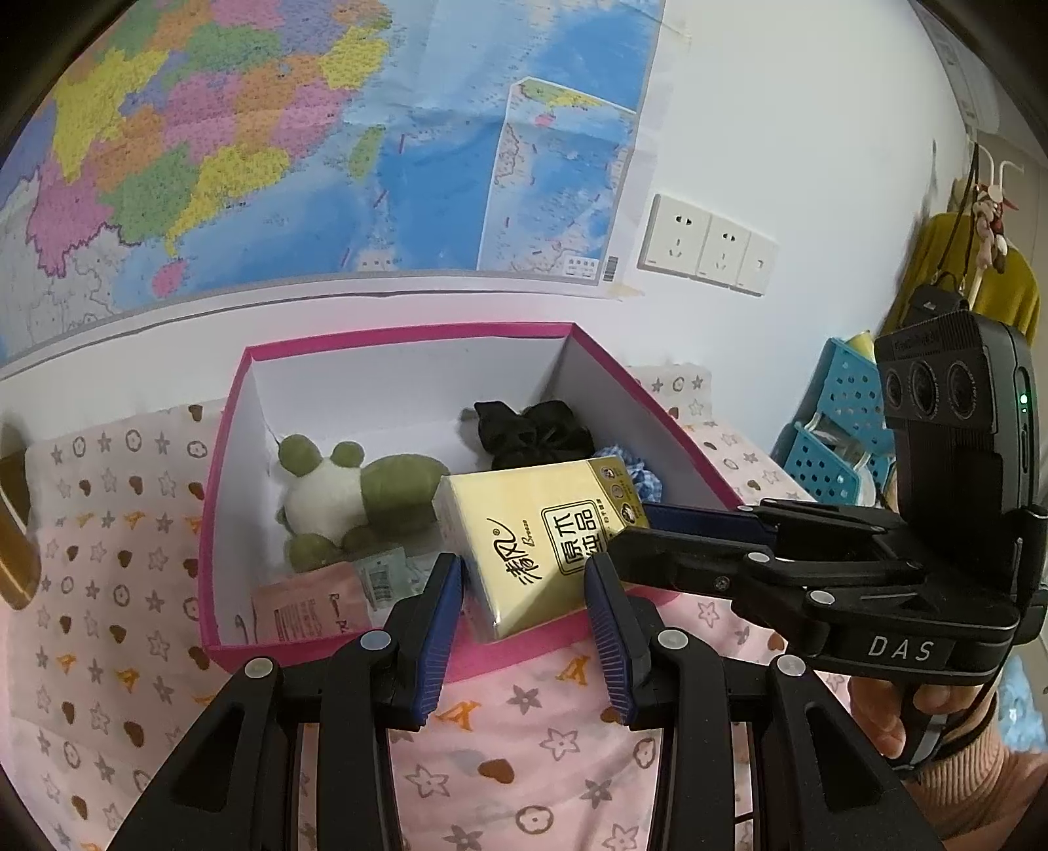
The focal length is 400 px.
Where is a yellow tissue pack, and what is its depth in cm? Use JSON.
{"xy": [544, 534], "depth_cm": 12.5}
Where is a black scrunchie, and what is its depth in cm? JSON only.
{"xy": [531, 436], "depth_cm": 34.0}
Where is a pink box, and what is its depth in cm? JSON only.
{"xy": [223, 505], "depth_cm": 17.1}
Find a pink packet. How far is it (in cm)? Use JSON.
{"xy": [308, 606], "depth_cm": 19.0}
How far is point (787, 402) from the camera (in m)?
0.72
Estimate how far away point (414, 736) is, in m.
0.18
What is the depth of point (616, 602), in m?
0.09
